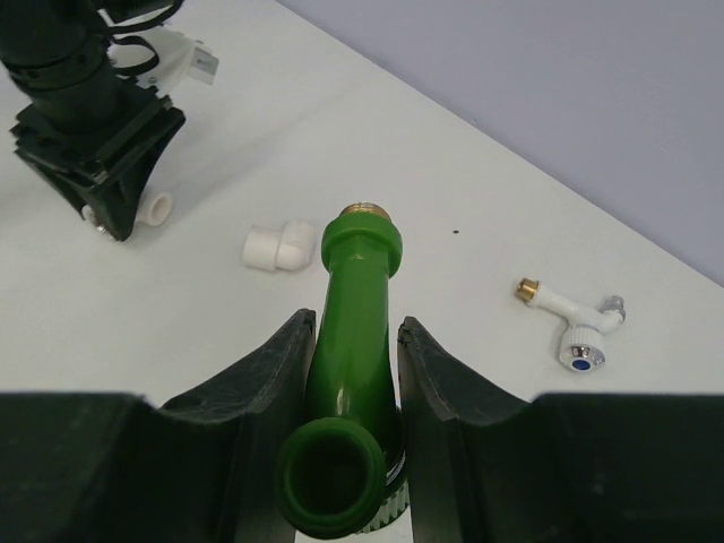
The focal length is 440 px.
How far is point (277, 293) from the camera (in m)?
0.40
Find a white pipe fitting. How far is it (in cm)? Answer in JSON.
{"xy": [582, 342], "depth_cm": 39.5}
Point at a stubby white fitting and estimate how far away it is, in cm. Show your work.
Pixel: (269, 249)
Endpoints: (245, 247), (314, 244)
Apparent span = sqrt((314 - 245)^2 + (247 - 244)^2) = 69 px
Real span ≈ 6.2 cm
Distance = focal length * real span / apparent span = 440 * 6.2 / 69 = 39.5 cm
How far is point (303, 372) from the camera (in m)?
0.11
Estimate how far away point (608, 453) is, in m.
0.03
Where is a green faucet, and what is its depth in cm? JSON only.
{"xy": [341, 483], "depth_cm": 8.7}
